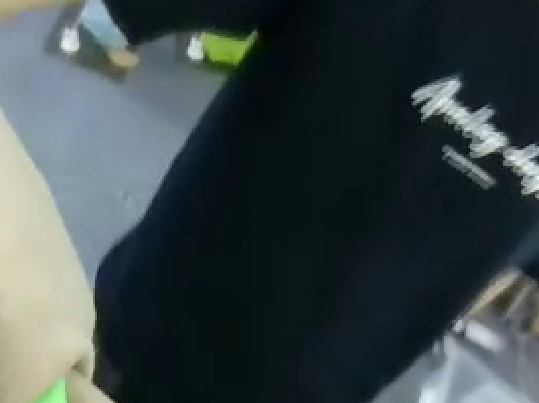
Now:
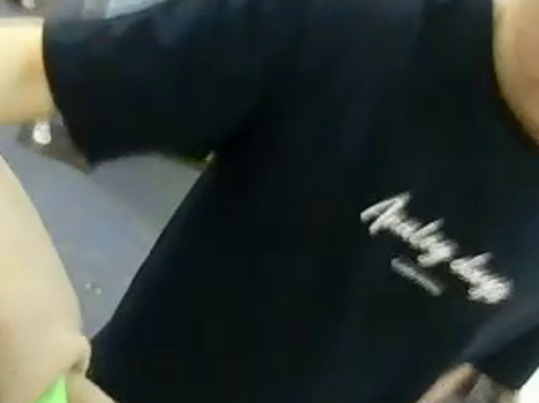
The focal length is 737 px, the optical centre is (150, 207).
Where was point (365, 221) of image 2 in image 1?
[416, 104]
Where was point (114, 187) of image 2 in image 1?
[145, 96]
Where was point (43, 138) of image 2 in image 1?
[72, 45]
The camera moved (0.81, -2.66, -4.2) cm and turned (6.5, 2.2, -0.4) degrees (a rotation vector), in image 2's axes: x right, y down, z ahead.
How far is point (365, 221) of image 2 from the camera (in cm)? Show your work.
Match in image 1: (416, 104)
Lens distortion: too large to triangulate
Depth by eye: about 53.0 cm
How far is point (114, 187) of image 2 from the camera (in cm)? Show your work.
Match in image 1: (145, 96)
Lens distortion: small
With the camera's turn undone = (145, 96) rotated by (-6.5, -2.2, 0.4) degrees = (117, 180)
Parallax in y = 180 - 187 = -7 px, too small to triangulate
Depth by eye: about 236.9 cm
